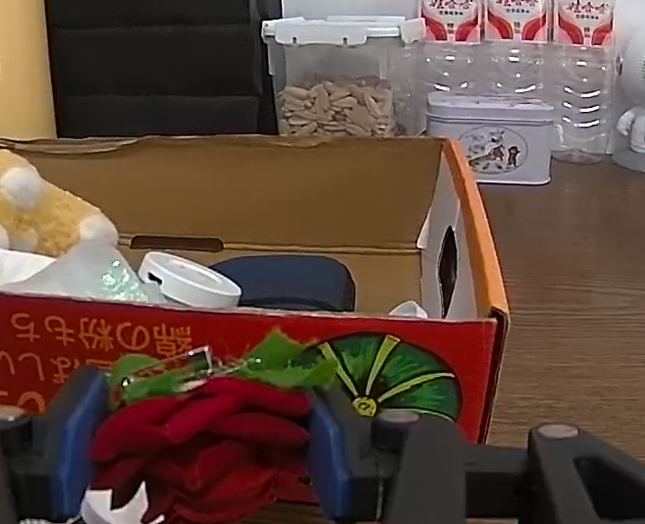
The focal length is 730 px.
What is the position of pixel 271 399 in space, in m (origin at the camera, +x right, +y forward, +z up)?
(-0.009, 0.139, -0.027)

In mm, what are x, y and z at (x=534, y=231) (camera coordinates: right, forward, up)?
(144, 480, 19)

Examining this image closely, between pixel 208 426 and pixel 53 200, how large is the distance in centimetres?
22.5

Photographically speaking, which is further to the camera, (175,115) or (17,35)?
(175,115)

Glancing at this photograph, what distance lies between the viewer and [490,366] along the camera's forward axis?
0.203 meters

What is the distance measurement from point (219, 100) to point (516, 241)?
0.293 m

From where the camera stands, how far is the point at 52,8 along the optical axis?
62.4 centimetres

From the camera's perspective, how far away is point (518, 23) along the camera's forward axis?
2.016 ft

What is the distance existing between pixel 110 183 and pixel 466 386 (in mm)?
302

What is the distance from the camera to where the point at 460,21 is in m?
0.623

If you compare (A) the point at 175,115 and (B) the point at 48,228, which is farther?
(A) the point at 175,115

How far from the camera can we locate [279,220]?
1.427 ft

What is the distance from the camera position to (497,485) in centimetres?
9.5

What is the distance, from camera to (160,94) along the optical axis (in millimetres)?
627

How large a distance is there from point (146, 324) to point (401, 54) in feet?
1.421

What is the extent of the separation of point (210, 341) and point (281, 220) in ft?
0.763

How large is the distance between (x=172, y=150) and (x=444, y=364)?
27.1 centimetres

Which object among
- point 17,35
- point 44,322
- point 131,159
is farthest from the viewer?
point 17,35

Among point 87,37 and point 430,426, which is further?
point 87,37

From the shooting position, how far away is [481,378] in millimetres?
204

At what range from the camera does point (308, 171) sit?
0.421 meters

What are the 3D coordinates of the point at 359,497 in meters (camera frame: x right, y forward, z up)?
(0.006, 0.096, -0.032)

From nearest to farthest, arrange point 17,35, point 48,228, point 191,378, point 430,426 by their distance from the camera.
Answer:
point 430,426
point 191,378
point 48,228
point 17,35
